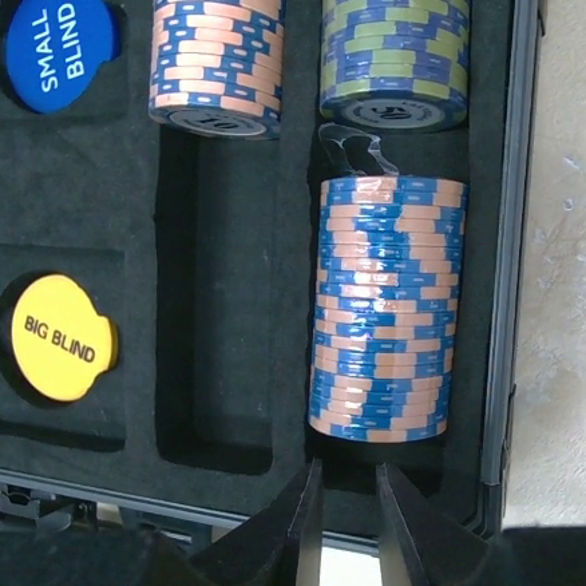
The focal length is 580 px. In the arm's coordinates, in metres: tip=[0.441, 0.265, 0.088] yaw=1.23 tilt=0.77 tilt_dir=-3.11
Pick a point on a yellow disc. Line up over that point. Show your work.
Yellow disc: at (66, 348)
Spot straight below the gripper: (416, 419)
Offset right in the picture ≈ -0.126 m
Offset up in the picture ≈ 0.026 m
Picture right, in the arm's axes = (cos(yaw), sin(yaw)) = (cos(1.23), sin(1.23)) = (0.334, 0.942)
Picture up, in the arm's axes = (-sin(yaw), cos(yaw)) = (-0.942, 0.334)
Move = offset right × picture right + offset up × picture up = -0.126 × (0.334, 0.942) + 0.026 × (-0.942, 0.334) = (-0.067, -0.110) m
Goal = tip + move = (0.441, 0.265) + (-0.067, -0.110) = (0.374, 0.155) m
Length of the move = √((-0.067)² + (-0.110)²) = 0.129 m
Lined up already (within 0.02 m)? 0.129 ≥ 0.02, so no
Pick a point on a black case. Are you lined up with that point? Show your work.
Black case: at (82, 193)
Spot straight below the gripper: (416, 419)
Offset right in the picture ≈ -0.098 m
Offset up in the picture ≈ 0.080 m
Picture right, in the arm's axes = (cos(yaw), sin(yaw)) = (cos(1.23), sin(1.23)) = (0.334, 0.942)
Picture up, in the arm's axes = (-sin(yaw), cos(yaw)) = (-0.942, 0.334)
Move = offset right × picture right + offset up × picture up = -0.098 × (0.334, 0.942) + 0.080 × (-0.942, 0.334) = (-0.108, -0.066) m
Goal = tip + move = (0.441, 0.265) + (-0.108, -0.066) = (0.333, 0.199) m
Length of the move = √((-0.108)² + (-0.066)²) = 0.127 m
Lined up (within 0.02 m)? 0.127 ≥ 0.02, so no
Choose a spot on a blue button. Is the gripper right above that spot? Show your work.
Blue button: at (62, 39)
Spot straight below the gripper: (416, 419)
Offset right in the picture ≈ -0.120 m
Offset up in the picture ≈ 0.139 m
Picture right, in the arm's axes = (cos(yaw), sin(yaw)) = (cos(1.23), sin(1.23)) = (0.334, 0.942)
Picture up, in the arm's axes = (-sin(yaw), cos(yaw)) = (-0.942, 0.334)
Move = offset right × picture right + offset up × picture up = -0.120 × (0.334, 0.942) + 0.139 × (-0.942, 0.334) = (-0.171, -0.067) m
Goal = tip + move = (0.441, 0.265) + (-0.171, -0.067) = (0.270, 0.198) m
Length of the move = √((-0.171)² + (-0.067)²) = 0.184 m
Lined up (within 0.02 m)? 0.184 ≥ 0.02, so no
